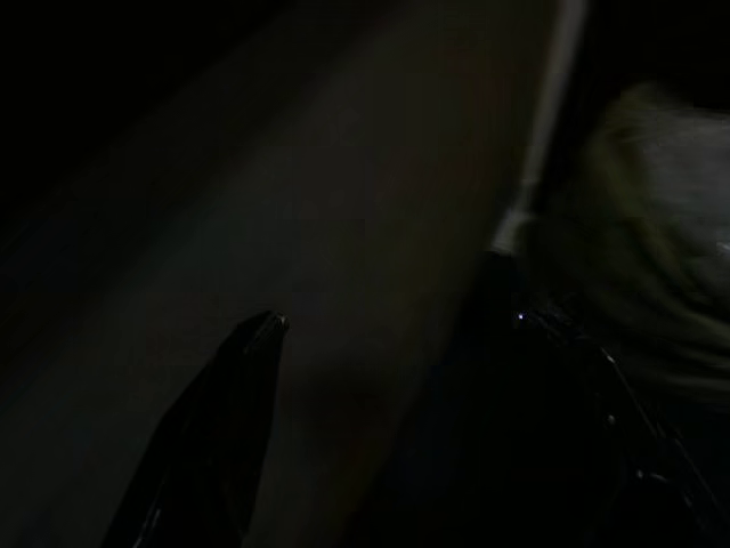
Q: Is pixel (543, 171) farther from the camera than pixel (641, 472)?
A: yes
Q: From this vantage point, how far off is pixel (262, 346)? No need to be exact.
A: 10 centimetres
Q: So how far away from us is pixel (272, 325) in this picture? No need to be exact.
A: 10 centimetres
